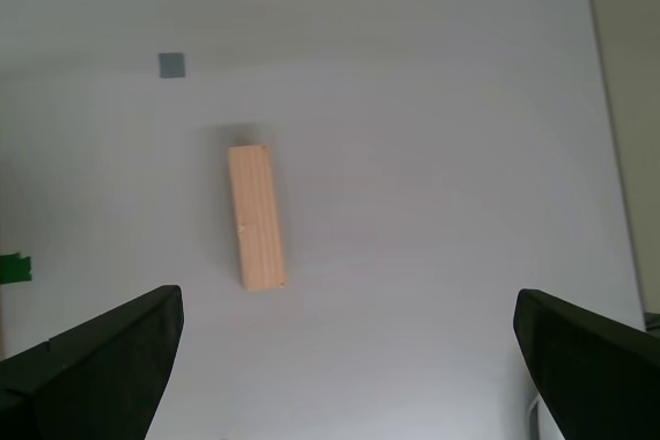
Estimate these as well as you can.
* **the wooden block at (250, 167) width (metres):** 0.03
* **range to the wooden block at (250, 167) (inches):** 15
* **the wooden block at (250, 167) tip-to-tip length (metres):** 0.12
